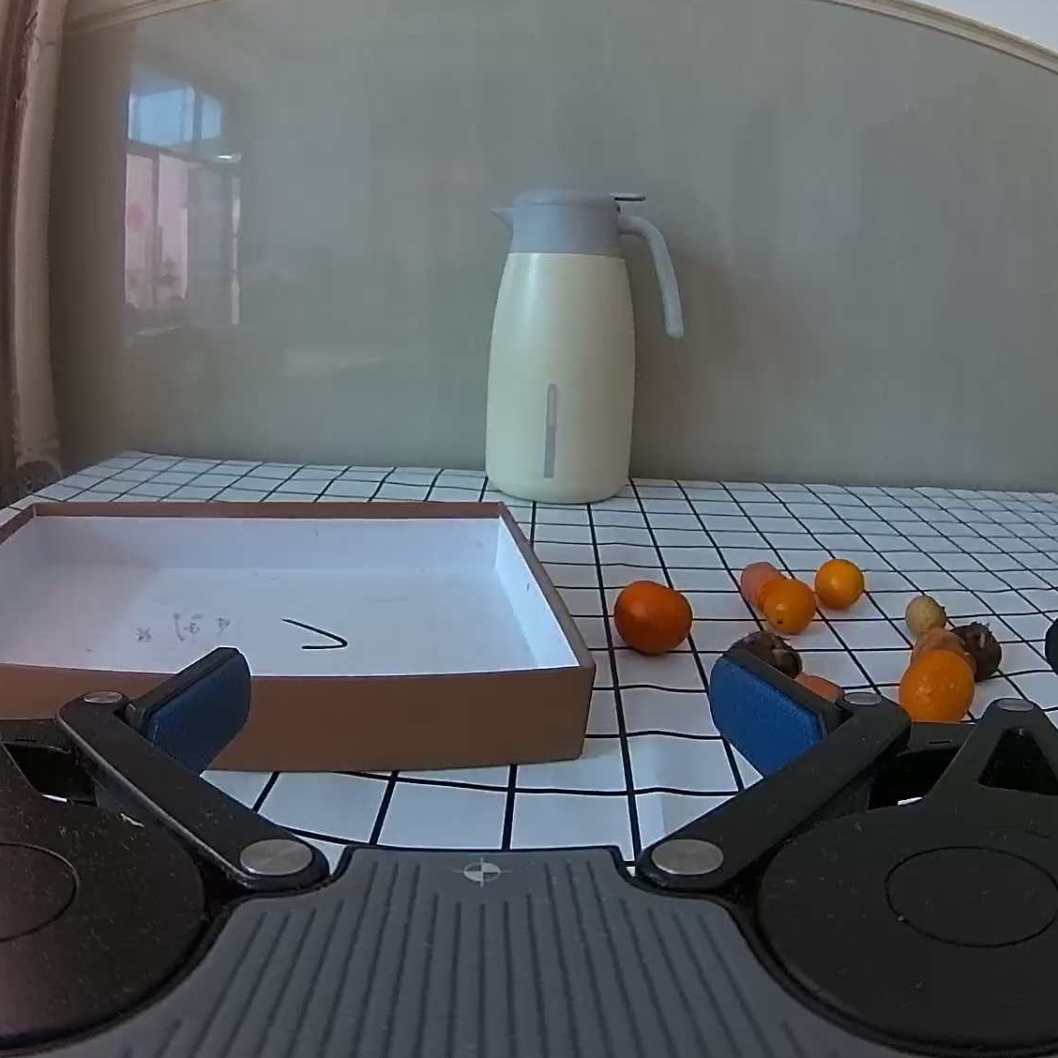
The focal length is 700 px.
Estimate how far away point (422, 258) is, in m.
0.694
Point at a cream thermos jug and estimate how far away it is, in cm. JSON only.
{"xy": [564, 319], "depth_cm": 58.0}
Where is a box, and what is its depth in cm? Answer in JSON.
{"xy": [401, 636], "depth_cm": 38.0}
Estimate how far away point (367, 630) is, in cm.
38.1
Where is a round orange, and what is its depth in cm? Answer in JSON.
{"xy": [652, 615], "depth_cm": 35.6}
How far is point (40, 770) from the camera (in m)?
0.078
